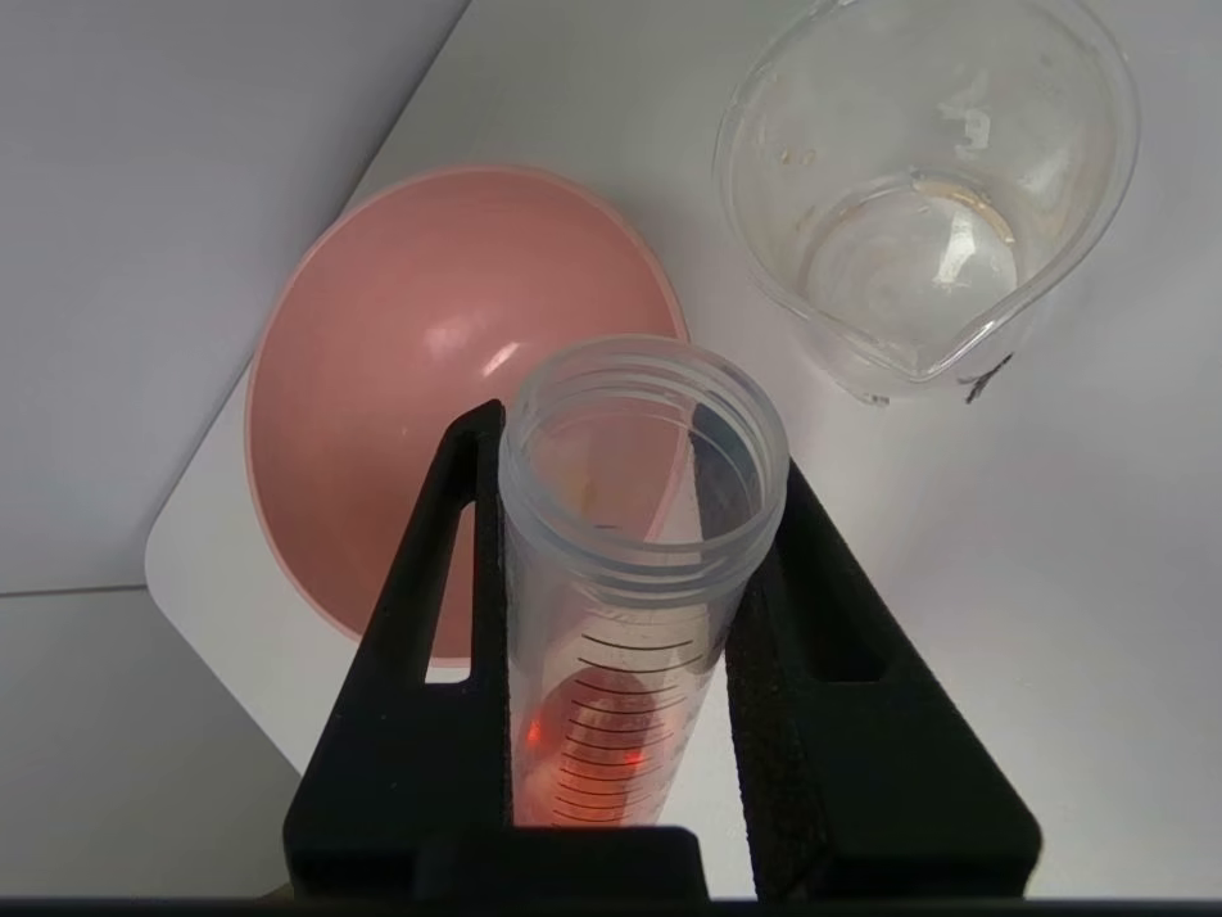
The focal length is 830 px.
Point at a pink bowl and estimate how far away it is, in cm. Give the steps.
Location: (485, 267)
Endpoints: (257, 510), (600, 200)
Span in pixels = sqrt((600 - 257)^2 + (510 - 200)^2) = 462 px
True span ≈ 14.6 cm
Distance = focal length * true span / span in pixels = 830 * 14.6 / 462 = 26.2 cm
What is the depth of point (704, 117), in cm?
30.2
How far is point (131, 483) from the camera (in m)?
0.37
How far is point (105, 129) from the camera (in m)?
0.27
